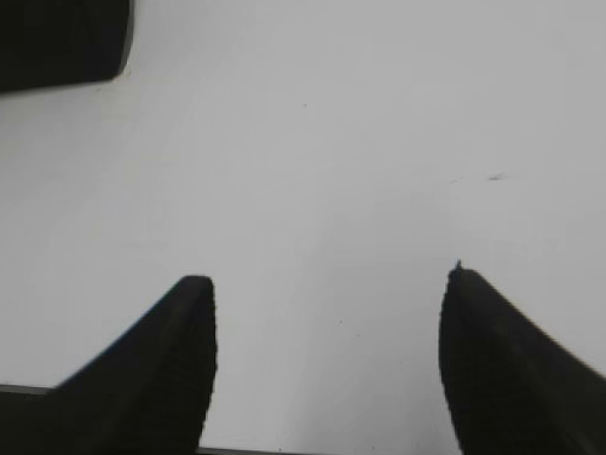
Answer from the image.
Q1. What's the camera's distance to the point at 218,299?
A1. About 13.4 inches.

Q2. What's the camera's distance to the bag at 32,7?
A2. About 15.1 inches.

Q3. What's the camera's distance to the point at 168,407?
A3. About 3.6 inches.

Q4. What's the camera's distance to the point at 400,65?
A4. About 16.0 inches.

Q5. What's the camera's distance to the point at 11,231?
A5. About 15.1 inches.

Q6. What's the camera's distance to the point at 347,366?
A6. About 12.3 inches.

